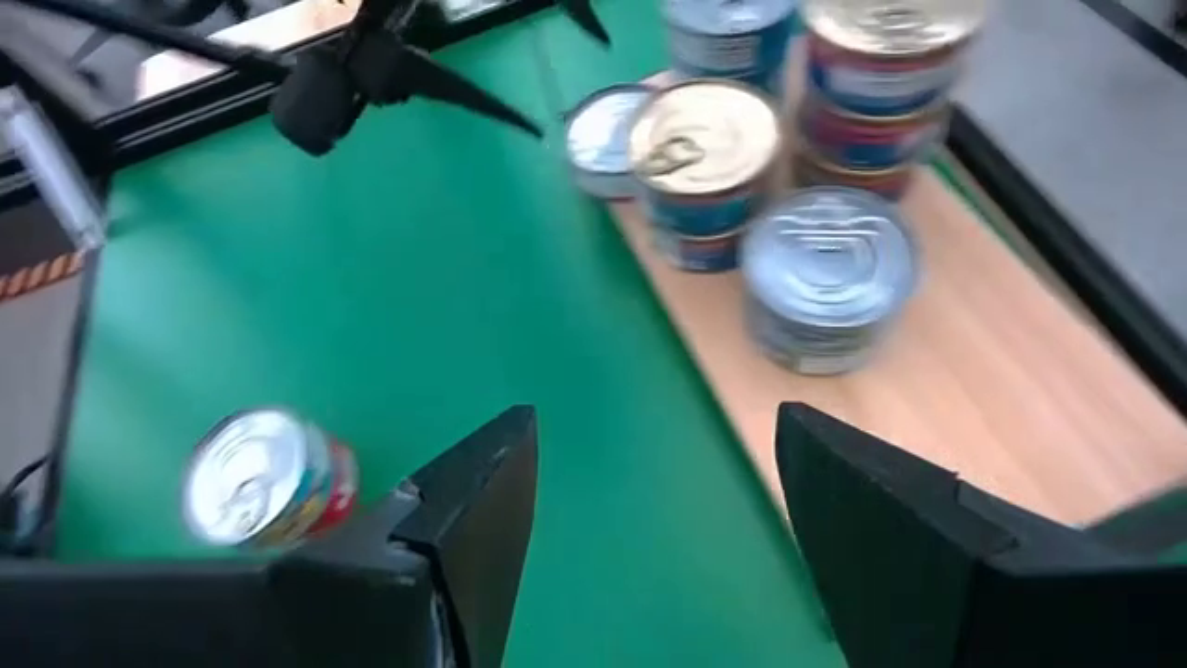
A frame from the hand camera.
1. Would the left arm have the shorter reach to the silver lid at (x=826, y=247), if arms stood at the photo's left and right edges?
no
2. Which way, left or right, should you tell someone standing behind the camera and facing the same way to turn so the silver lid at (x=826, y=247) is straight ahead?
right
